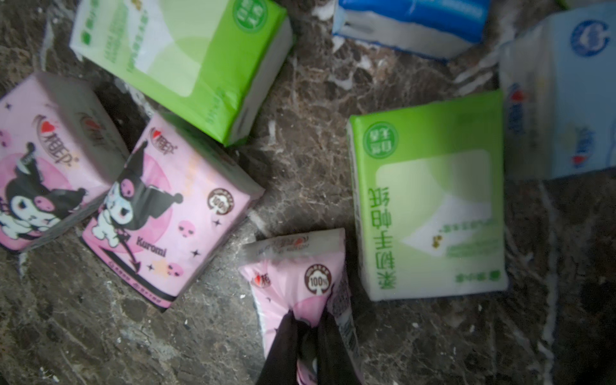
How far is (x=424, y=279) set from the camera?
0.286 feet

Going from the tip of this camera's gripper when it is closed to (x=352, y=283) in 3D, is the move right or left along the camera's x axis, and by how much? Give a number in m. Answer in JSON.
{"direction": "right", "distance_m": 0.026}

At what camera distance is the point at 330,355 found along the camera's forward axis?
0.07m

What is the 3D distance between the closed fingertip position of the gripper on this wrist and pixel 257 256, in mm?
34

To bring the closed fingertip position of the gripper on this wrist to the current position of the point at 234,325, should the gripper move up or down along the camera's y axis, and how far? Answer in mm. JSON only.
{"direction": "down", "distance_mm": 23}

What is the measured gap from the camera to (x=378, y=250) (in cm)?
8.7

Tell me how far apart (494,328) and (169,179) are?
0.579 feet

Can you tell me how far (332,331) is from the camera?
0.08m

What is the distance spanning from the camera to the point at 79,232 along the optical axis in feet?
0.43

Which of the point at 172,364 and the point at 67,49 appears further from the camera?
the point at 172,364

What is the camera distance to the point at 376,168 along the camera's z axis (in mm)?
82

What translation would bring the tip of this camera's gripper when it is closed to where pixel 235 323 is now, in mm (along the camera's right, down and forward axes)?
(-43, 21, 36)

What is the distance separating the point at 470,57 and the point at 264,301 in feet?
0.44

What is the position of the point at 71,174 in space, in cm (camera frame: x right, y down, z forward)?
(-10.4, -0.9, 9.6)

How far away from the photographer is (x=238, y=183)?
9.1 cm

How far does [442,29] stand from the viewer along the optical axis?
0.251ft

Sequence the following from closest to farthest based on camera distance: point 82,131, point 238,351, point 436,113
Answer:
point 436,113 < point 82,131 < point 238,351

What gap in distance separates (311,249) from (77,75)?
15.1cm

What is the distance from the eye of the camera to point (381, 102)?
4.06 inches

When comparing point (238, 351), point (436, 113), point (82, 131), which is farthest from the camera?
point (238, 351)

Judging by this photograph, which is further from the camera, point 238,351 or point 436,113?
point 238,351

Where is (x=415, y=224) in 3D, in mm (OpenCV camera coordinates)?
(43, 10, 84)

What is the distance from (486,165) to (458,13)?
5.0 cm

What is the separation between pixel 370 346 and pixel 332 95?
5.15 inches

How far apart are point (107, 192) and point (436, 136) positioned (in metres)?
0.14

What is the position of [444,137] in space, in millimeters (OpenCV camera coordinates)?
(51, -20, 78)
